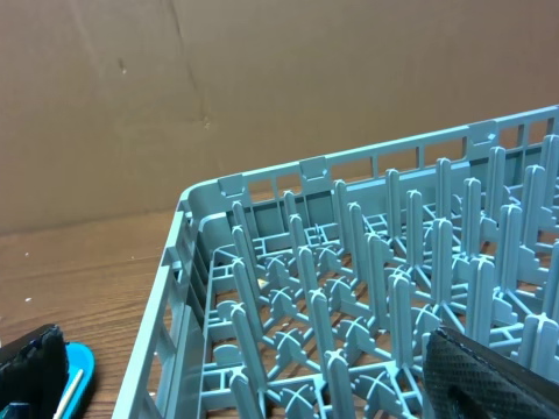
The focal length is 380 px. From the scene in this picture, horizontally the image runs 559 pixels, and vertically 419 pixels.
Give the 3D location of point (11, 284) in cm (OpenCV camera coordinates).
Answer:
(-39.0, 11.0, 51.3)

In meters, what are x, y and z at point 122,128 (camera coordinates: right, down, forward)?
(-0.254, -0.132, 0.591)

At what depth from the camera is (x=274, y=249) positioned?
457mm

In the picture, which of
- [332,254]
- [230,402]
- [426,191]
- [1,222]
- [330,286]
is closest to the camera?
[230,402]

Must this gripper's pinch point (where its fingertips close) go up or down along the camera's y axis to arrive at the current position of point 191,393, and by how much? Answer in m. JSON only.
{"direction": "down", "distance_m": 0.095}

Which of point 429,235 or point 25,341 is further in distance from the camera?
point 429,235

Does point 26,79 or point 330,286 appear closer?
point 330,286

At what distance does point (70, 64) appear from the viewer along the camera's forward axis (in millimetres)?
544

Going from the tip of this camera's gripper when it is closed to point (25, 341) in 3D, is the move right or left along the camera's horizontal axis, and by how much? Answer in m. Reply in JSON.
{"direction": "left", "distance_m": 0.046}

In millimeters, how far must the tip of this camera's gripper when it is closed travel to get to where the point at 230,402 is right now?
211

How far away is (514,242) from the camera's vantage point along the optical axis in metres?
0.310

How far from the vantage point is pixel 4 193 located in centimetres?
65.3

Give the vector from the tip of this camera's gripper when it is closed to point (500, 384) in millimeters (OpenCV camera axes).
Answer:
(49, -2, -22)

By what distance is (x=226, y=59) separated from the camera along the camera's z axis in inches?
21.33

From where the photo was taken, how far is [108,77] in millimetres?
552

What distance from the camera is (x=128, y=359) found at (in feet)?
1.139

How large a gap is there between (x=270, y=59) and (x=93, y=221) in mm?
424

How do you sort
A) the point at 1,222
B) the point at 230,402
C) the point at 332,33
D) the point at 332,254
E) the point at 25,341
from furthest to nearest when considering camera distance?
the point at 1,222
the point at 332,33
the point at 332,254
the point at 230,402
the point at 25,341

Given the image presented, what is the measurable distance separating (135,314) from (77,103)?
1.210 feet

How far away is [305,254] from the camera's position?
28.2cm

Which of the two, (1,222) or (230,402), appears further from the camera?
(1,222)

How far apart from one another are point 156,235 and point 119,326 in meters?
0.199

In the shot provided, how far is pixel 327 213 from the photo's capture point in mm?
455

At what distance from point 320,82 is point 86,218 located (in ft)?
1.566

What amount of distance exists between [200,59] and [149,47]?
7.7 cm

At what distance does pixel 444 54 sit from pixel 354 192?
0.853ft

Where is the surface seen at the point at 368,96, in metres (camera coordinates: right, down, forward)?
(0.129, -0.166, 0.565)
